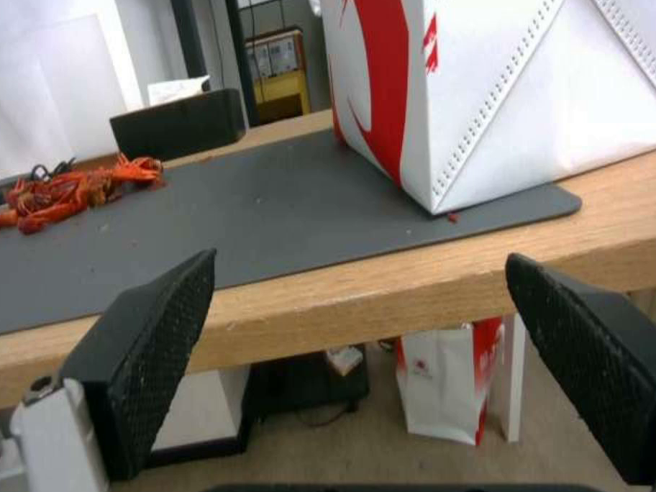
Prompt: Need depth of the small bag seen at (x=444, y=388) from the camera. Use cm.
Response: 96.9 cm

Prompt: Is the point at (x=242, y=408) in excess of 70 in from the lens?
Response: no

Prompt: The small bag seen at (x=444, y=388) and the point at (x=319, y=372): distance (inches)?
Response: 17.7 in

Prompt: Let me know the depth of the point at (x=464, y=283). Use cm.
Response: 17.3 cm

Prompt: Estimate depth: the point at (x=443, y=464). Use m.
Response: 0.970 m

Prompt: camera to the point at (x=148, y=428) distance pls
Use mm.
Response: 80 mm

